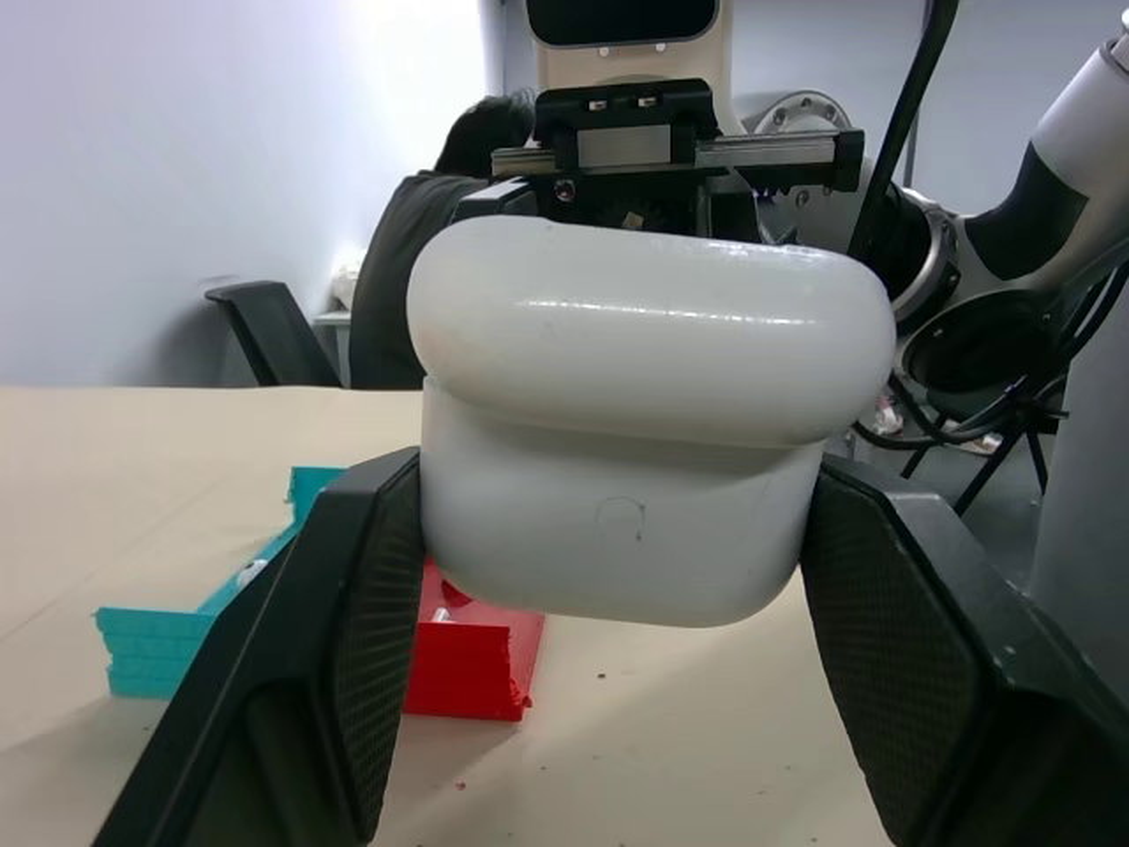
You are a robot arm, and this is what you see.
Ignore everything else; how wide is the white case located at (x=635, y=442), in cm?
5.0 cm
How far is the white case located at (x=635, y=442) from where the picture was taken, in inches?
3.3 in
